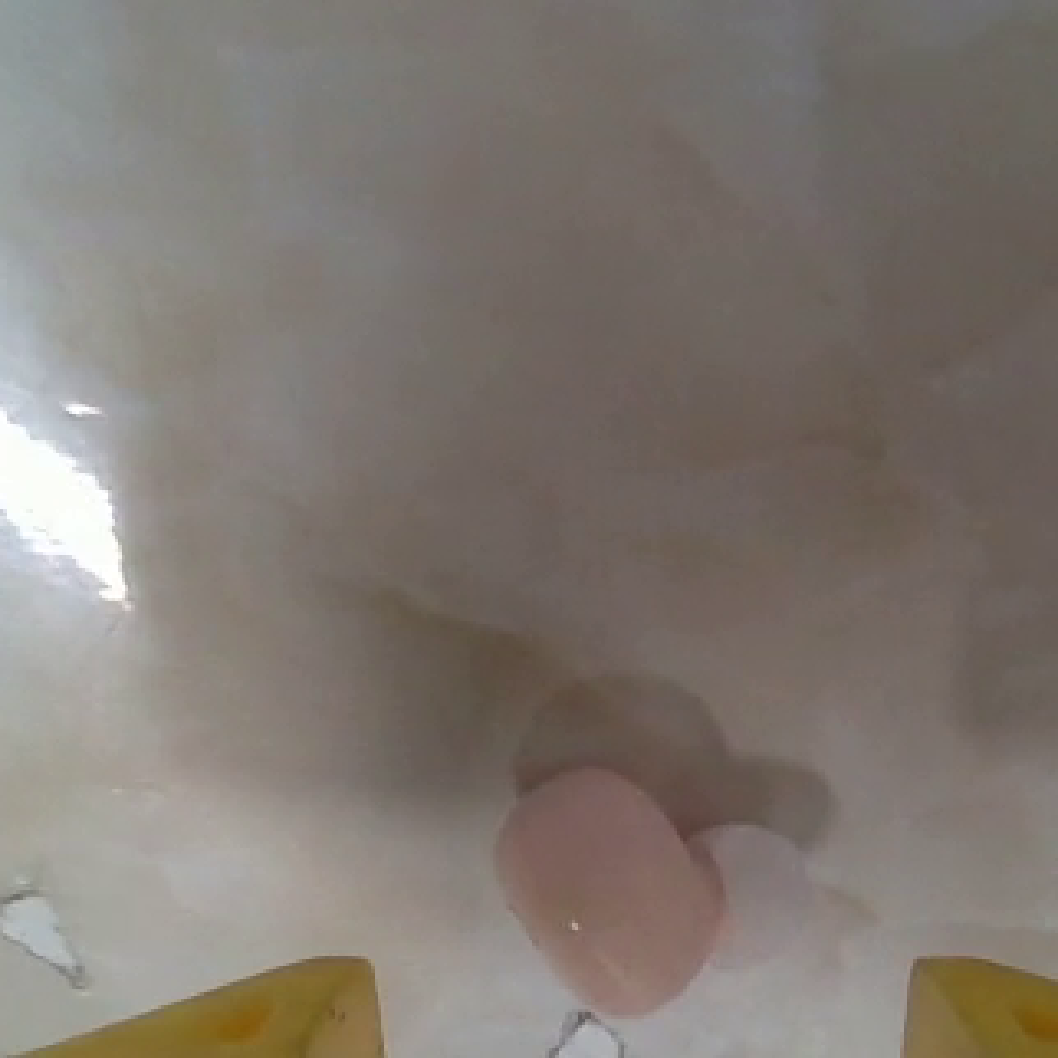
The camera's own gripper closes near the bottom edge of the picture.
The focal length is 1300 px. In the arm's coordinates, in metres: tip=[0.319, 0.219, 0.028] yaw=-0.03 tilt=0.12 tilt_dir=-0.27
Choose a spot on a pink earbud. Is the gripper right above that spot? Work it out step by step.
Pink earbud: at (612, 888)
Going straight down, the gripper lands at: (641, 986)
Offset right in the picture ≈ -0.002 m
Offset up in the picture ≈ 0.006 m
Picture right, in the arm's axes = (cos(yaw), sin(yaw)) = (cos(-0.03), sin(-0.03)) = (1.000, -0.030)
Picture up, in the arm's axes = (-sin(yaw), cos(yaw)) = (0.030, 1.000)
Move = offset right × picture right + offset up × picture up = -0.002 × (1.000, -0.030) + 0.006 × (0.030, 1.000) = (-0.002, 0.006) m
Target = tip + move = (0.319, 0.219) + (-0.002, 0.006) = (0.317, 0.225) m
Distance to move = √((-0.002)² + 0.006²) = 0.006 m
Lined up (within 0.02 m)? 0.006 < 0.02, so yes
